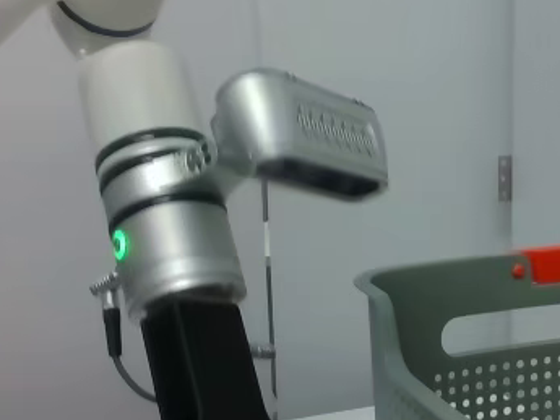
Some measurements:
1. Point x=219, y=338 vs point x=83, y=346: is the first one nearer the camera? True or false?
true
2. Order point x=445, y=268 and point x=229, y=375 by distance to the camera: which is closest?
point x=229, y=375
3. Point x=484, y=415: less than 1000 mm from camera? True or false?
true
4. In this picture, how far from the camera is point x=189, y=375, in mm? Number only.
473
5. What is the depth value of point x=463, y=419, in mm? Number only.
446
